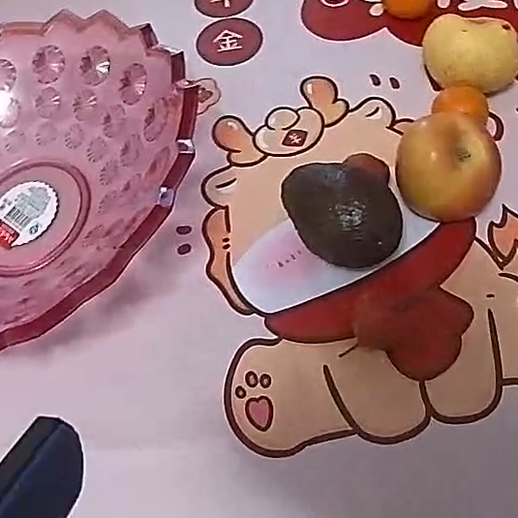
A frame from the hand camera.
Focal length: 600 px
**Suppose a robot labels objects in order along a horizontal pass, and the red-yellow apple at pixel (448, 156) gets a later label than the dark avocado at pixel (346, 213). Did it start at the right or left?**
left

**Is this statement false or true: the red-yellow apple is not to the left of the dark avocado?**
true

